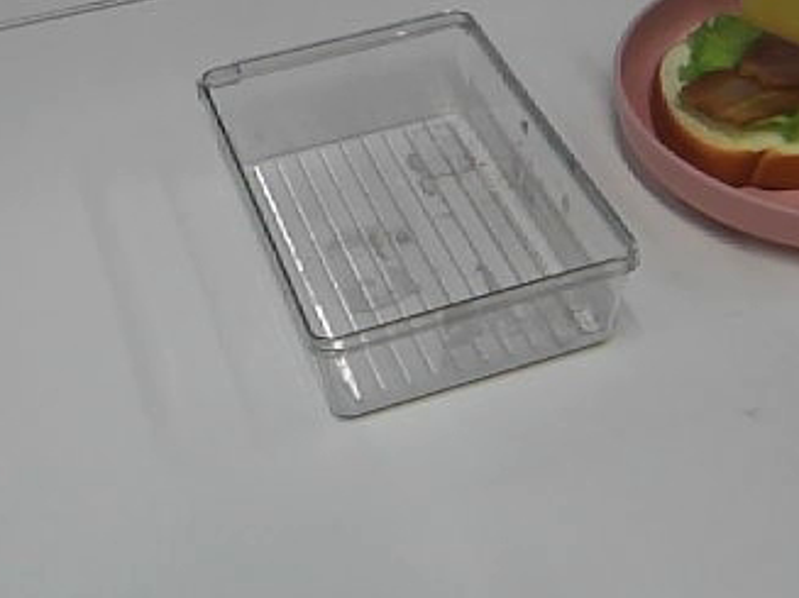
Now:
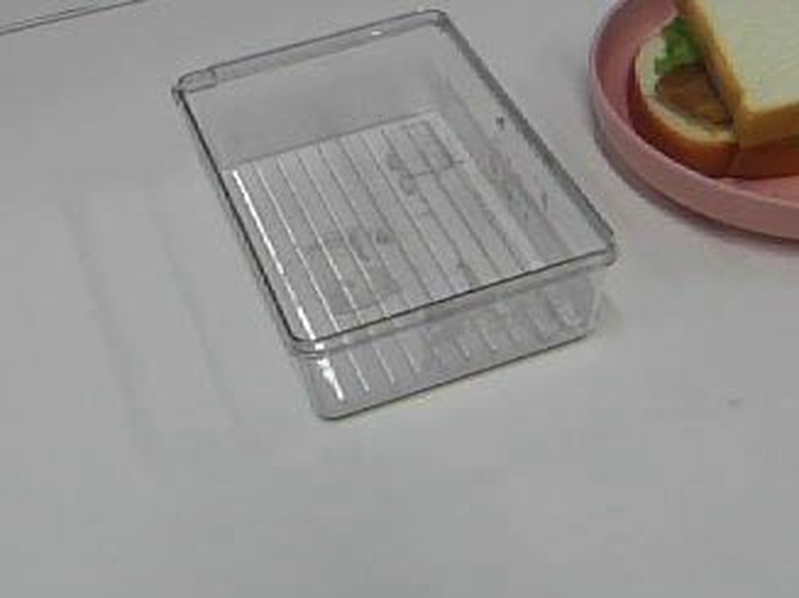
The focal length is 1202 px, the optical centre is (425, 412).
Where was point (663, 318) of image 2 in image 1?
[681, 326]
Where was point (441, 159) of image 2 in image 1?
[462, 161]
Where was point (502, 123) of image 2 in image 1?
[525, 126]
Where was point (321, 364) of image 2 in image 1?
[339, 363]
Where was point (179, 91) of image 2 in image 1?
[204, 86]
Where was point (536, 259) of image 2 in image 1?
[555, 264]
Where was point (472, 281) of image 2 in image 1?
[491, 284]
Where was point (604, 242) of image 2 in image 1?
[625, 249]
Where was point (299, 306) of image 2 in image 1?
[317, 304]
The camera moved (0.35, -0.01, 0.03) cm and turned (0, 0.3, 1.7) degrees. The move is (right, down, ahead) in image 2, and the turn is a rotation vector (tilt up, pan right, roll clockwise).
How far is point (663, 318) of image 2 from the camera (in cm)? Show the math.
Same point in image 1: (681, 326)
Lens distortion: small
Without the rotation = (681, 326) rotated by (0, -0.3, -1.7) degrees = (672, 319)
Parallax in x = 672 - 663 = 9 px, too small to triangulate
Depth ≈ 50.2 cm
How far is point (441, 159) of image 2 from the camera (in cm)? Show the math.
Same point in image 1: (462, 161)
Lens distortion: small
Without the rotation = (462, 161) rotated by (0, -0.3, -1.7) degrees = (448, 160)
Parallax in x = 448 - 441 = 7 px, too small to triangulate
Depth ≈ 57.8 cm
